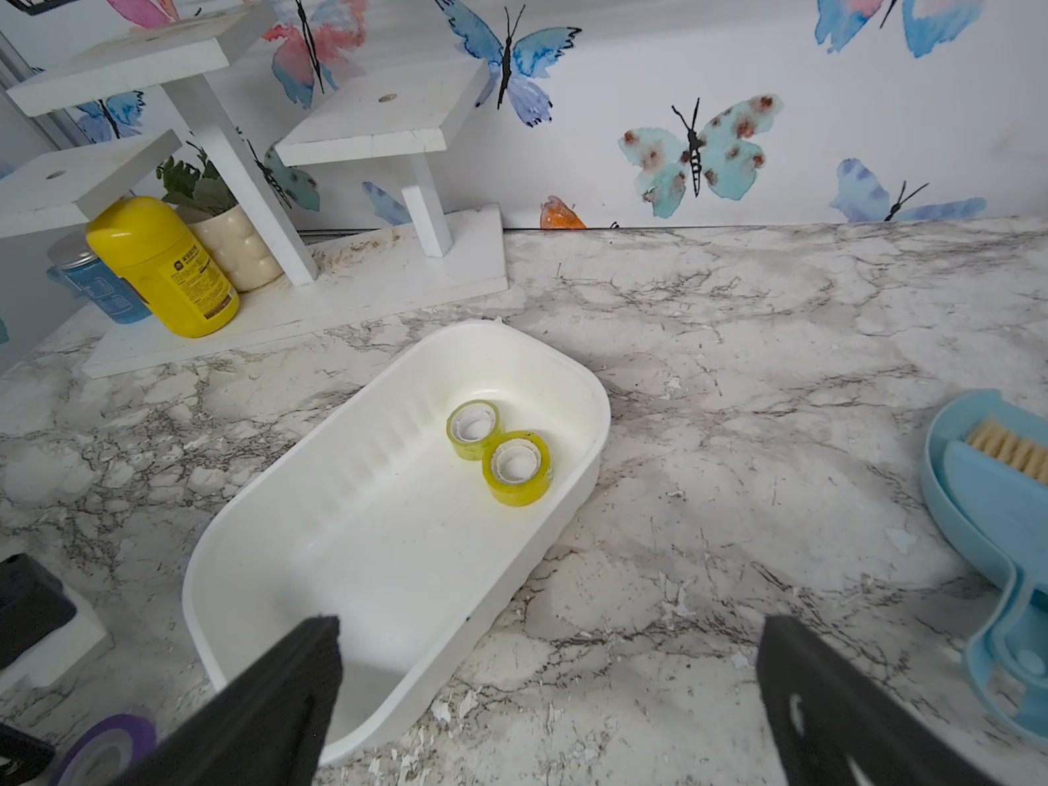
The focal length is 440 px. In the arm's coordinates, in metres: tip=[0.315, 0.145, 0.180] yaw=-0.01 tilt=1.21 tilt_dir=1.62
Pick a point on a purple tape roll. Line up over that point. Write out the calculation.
Purple tape roll: pixel (113, 747)
Spot straight below the gripper: (592, 752)
Error right in the picture ≈ -0.269 m
Error up in the picture ≈ 0.002 m
Picture right, in the arm's axes = (cos(yaw), sin(yaw)) = (cos(-0.01), sin(-0.01)) = (1.000, -0.010)
Picture up, in the arm's axes = (-sin(yaw), cos(yaw)) = (0.010, 1.000)
Move = error right × picture right + error up × picture up = -0.269 × (1.000, -0.010) + 0.002 × (0.010, 1.000) = (-0.269, 0.005) m
New position = tip + move = (0.315, 0.145) + (-0.269, 0.005) = (0.046, 0.150) m
Length of the move = √((-0.269)² + 0.005²) = 0.269 m
Lined up before moving (within 0.02 m)? 0.269 ≥ 0.02, so no
